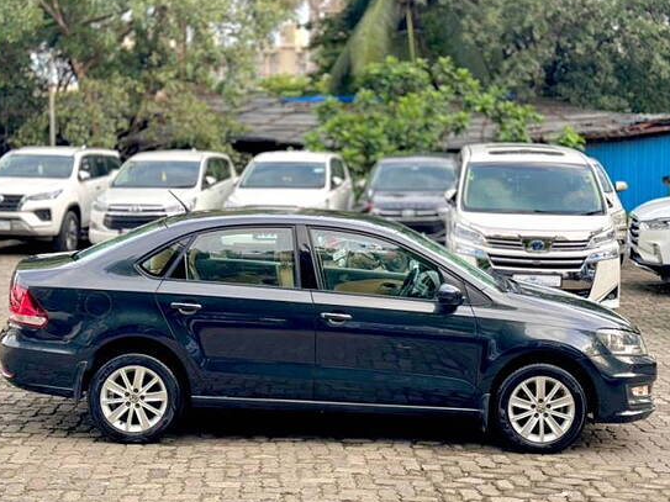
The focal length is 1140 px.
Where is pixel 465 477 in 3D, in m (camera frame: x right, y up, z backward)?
(0.81, -1.40, -7.01)

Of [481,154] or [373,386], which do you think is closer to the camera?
[373,386]

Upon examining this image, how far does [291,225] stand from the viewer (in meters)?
7.74

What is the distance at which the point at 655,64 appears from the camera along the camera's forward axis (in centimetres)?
2782

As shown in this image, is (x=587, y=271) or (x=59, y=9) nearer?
(x=587, y=271)

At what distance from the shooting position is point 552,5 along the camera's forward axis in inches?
1076

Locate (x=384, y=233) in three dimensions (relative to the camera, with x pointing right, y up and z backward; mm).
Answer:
(336, 118, -7749)

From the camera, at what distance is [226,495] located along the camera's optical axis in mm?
6527

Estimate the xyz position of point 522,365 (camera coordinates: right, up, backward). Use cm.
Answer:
(126, -77, -763)

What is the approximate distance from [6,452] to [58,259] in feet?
4.74

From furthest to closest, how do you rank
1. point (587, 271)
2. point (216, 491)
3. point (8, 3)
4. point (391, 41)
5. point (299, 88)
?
1. point (299, 88)
2. point (391, 41)
3. point (8, 3)
4. point (587, 271)
5. point (216, 491)

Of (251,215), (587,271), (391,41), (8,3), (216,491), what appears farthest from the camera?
(391,41)

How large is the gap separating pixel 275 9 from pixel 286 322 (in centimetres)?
2008

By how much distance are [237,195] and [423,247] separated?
34.8 feet

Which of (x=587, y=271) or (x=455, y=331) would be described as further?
(x=587, y=271)

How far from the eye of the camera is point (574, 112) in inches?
1088

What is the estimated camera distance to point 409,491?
668cm

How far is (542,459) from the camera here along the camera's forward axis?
7506 millimetres

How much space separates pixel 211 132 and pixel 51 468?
1929 centimetres

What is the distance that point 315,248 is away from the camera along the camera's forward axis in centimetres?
769

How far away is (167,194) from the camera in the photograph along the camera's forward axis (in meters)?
18.3

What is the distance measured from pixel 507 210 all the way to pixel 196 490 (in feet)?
23.8

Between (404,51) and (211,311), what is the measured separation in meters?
24.0
